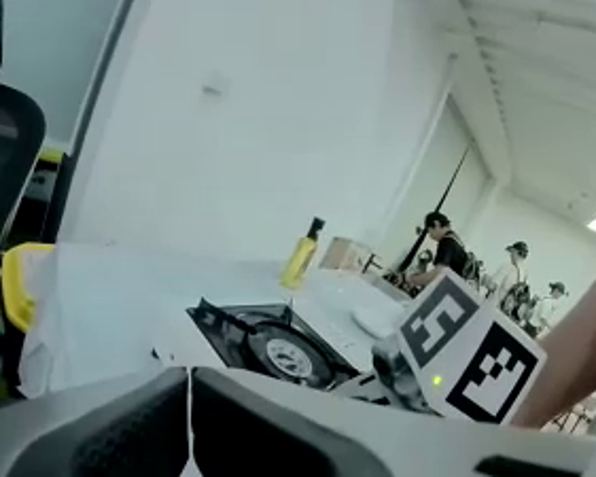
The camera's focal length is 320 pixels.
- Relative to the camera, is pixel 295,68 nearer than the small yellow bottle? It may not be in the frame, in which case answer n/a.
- no
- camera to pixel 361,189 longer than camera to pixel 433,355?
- yes
